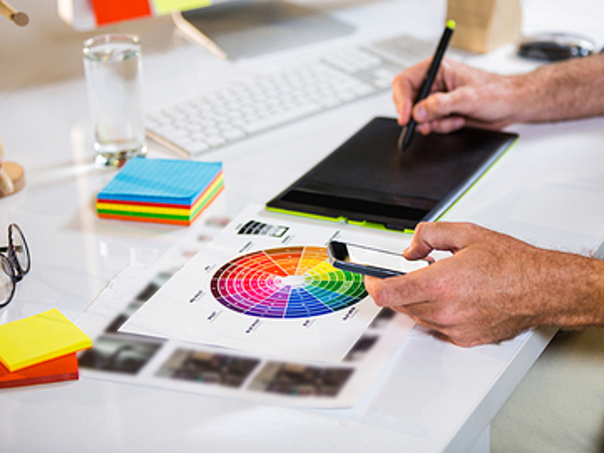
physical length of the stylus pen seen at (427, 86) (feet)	0.5
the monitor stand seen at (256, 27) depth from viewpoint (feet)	5.5
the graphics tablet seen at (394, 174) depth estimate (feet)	4.2
